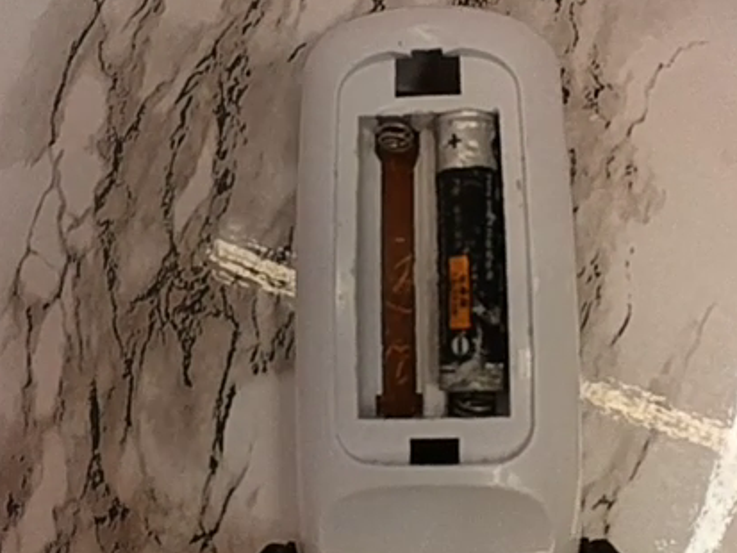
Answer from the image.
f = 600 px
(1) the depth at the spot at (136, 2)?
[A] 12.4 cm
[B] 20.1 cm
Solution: A
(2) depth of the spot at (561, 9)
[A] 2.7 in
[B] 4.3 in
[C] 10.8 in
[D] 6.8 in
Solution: B
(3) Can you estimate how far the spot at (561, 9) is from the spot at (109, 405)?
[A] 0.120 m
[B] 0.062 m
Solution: A
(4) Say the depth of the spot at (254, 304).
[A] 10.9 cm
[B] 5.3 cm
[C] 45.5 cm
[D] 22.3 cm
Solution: A
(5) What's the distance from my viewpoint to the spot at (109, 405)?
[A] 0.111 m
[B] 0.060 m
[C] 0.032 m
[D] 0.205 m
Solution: A
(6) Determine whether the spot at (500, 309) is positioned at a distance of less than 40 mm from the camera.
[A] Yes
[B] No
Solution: B
